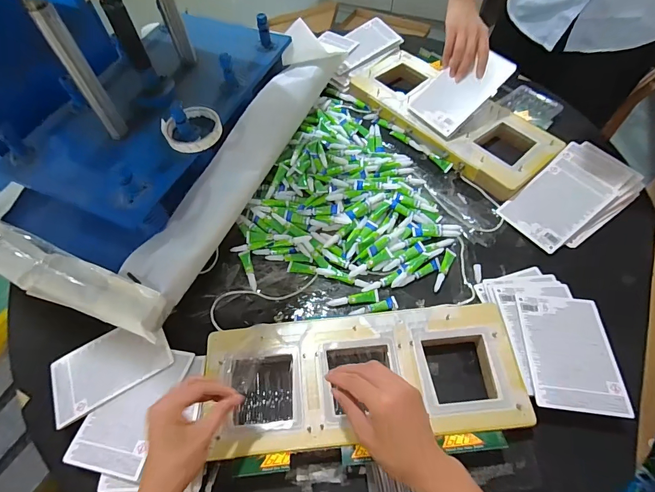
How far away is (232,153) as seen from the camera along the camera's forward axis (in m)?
0.635

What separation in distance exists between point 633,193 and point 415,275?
0.418m

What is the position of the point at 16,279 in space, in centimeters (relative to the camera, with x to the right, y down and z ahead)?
(-48.5, 5.3, 56.5)

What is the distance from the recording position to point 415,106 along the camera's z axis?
2.534 feet

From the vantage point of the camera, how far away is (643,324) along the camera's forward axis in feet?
1.887

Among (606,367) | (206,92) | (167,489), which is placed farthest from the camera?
(206,92)

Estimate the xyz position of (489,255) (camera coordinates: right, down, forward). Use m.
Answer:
(0.274, 0.016, 0.637)

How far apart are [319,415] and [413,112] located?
59.1cm

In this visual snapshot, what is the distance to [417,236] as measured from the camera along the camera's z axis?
0.645 metres

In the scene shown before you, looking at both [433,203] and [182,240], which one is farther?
[433,203]

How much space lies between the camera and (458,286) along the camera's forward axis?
61.2 centimetres

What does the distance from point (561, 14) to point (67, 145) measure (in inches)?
38.19

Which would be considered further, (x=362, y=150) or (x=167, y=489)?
(x=362, y=150)

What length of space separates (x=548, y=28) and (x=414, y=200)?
510 mm

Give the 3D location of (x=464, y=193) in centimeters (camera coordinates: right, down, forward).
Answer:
(25.7, -9.8, 70.9)

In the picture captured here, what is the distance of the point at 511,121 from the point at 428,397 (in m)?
0.560

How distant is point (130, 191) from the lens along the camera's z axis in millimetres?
526

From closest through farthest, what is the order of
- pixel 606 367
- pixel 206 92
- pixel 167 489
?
1. pixel 167 489
2. pixel 606 367
3. pixel 206 92

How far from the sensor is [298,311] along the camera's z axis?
1.946ft

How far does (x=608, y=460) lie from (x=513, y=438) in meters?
0.130

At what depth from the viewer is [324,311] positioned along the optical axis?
23.24 inches

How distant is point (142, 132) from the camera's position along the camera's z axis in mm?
615

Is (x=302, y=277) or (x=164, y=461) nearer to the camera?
(x=164, y=461)
